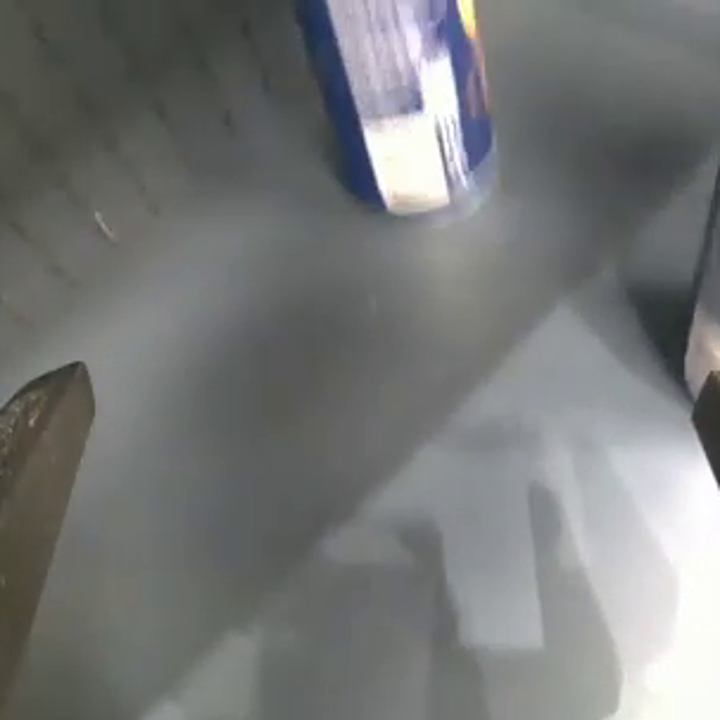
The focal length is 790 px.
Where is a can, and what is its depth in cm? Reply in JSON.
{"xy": [393, 48], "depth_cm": 24.0}
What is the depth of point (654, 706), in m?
0.209
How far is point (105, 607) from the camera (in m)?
0.259
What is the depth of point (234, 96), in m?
0.327
